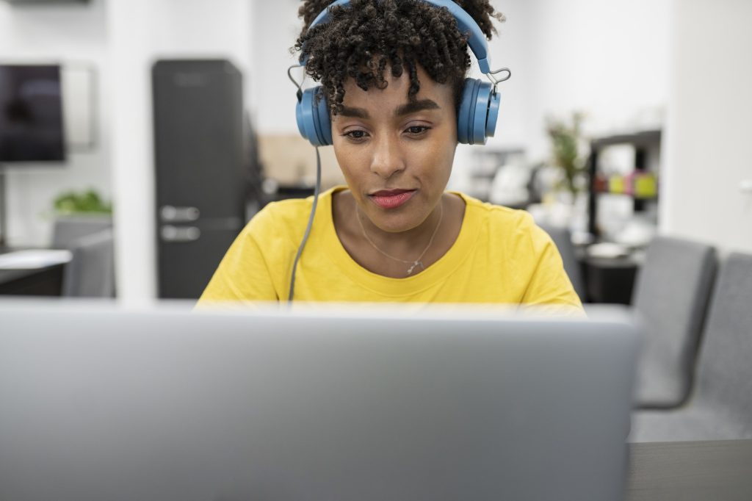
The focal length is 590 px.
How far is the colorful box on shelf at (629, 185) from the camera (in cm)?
301.2
